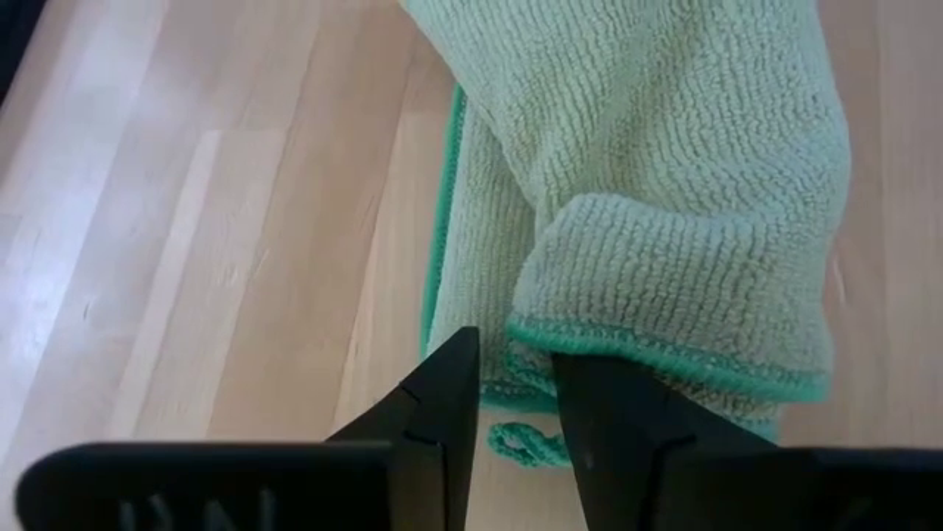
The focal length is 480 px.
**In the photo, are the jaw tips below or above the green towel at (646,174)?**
The jaw tips appear below the green towel at (646,174) in the photo.

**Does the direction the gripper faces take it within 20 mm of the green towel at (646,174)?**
no

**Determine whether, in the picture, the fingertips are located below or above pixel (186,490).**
The fingertips appear above pixel (186,490) in the picture.

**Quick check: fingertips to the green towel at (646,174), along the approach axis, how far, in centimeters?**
Around 0.5 cm forward.

